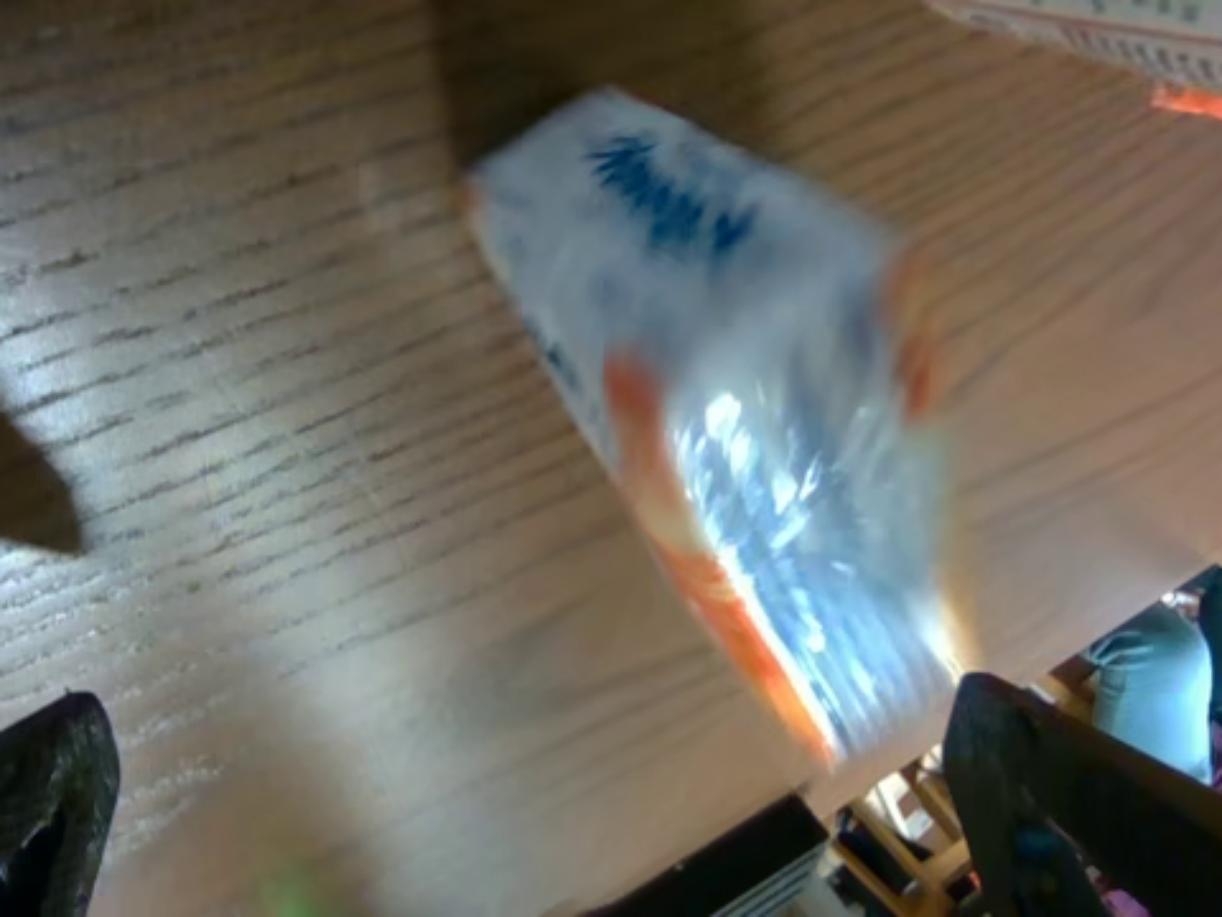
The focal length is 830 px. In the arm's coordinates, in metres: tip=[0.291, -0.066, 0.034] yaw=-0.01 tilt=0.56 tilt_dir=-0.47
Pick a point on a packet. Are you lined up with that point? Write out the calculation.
Packet: pixel (650, 233)
Where the gripper would land: (365, 514)
Error right in the picture ≈ 0.024 m
Error up in the picture ≈ 0.051 m
Picture right, in the arm's axes = (cos(yaw), sin(yaw)) = (cos(-0.01), sin(-0.01)) = (1.000, -0.010)
Picture up, in the arm's axes = (-sin(yaw), cos(yaw)) = (0.010, 1.000)
Move = error right * picture right + error up * picture up = 0.024 * (1.000, -0.010) + 0.051 * (0.010, 1.000) = (0.025, 0.051) m
Target = tip + move = (0.291, -0.066) + (0.025, 0.051) = (0.316, -0.015) m
Length of the move = sqrt(0.025^2 + 0.051^2) = 0.057 m
Lined up (within 0.02 m)? 0.057 >= 0.02, so no
